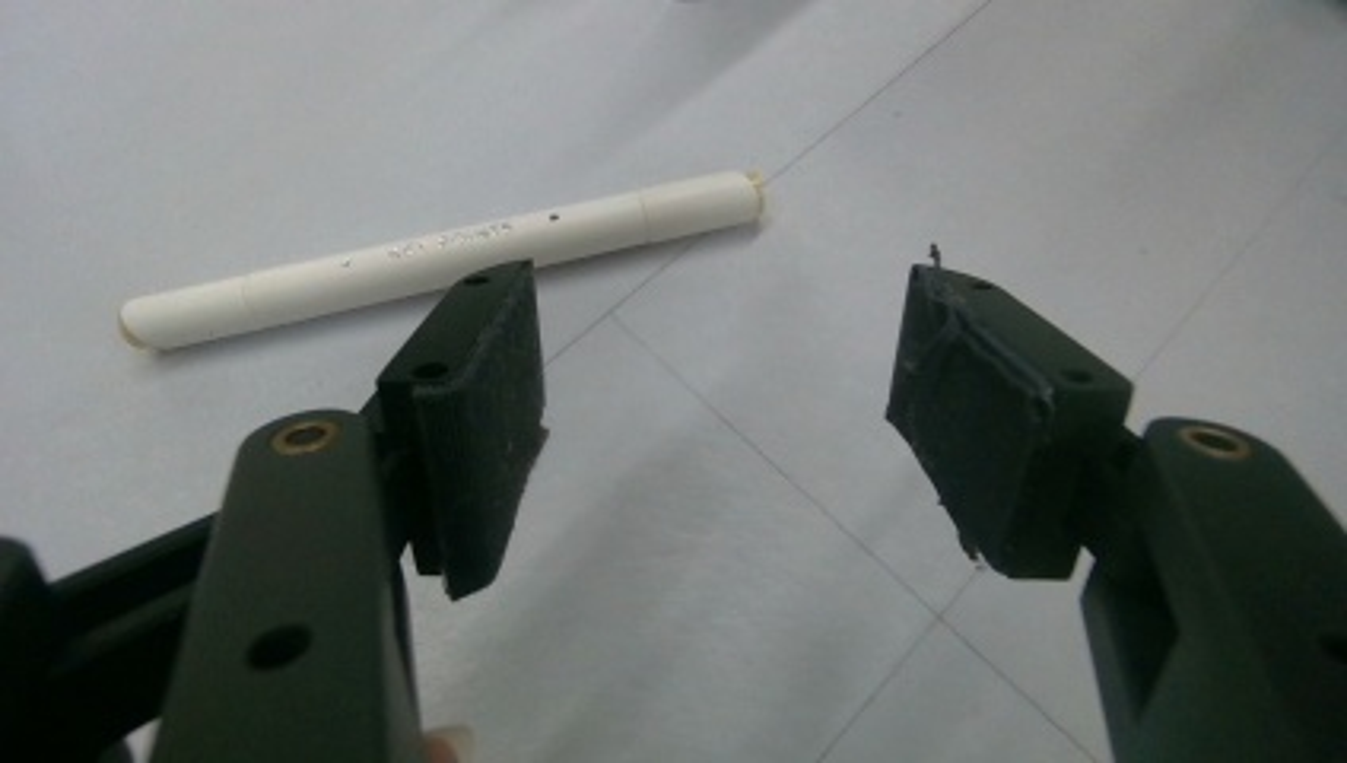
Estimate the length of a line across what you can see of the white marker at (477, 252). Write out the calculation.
True span ~ 14.5 cm
Endpoints: (121, 330), (761, 190)
Apparent span = sqrt((761 - 121)**2 + (330 - 190)**2) = 655 px
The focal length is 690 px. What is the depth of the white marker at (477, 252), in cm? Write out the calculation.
Distance = focal length * true span / apparent span = 690 * 14.5 / 655 = 15.3 cm
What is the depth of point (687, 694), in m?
0.123
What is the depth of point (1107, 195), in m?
0.165
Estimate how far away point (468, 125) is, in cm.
18.5
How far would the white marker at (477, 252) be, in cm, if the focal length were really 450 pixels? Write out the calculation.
Distance = focal length * true span / apparent span = 450 * 14.5 / 655 = 10.0 cm
